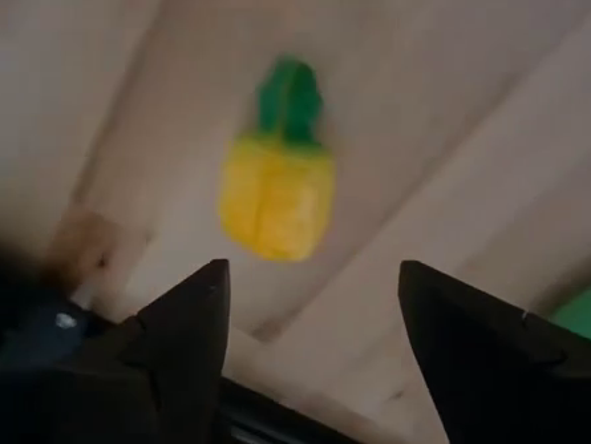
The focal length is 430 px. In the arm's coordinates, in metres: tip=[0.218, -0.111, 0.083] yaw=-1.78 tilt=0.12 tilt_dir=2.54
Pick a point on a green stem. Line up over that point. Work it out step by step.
Green stem: at (290, 101)
Where the gripper would land: (311, 186)
Error right in the image ≈ -0.008 m
Error up in the image ≈ 0.030 m
Image right, in the arm's axes = (cos(yaw), sin(yaw)) = (cos(-1.78), sin(-1.78)) = (-0.208, -0.978)
Image up, in the arm's axes = (-sin(yaw), cos(yaw)) = (0.978, -0.208)
Move = error right × image right + error up × image up = -0.008 × (-0.208, -0.978) + 0.030 × (0.978, -0.208) = (0.031, 0.002) m
Goal = tip + move = (0.218, -0.111) + (0.031, 0.002) = (0.249, -0.109) m
Distance to move = √(0.031² + 0.002²) = 0.031 m
Lined up before the move (within 0.02 m)? 0.031 ≥ 0.02, so no
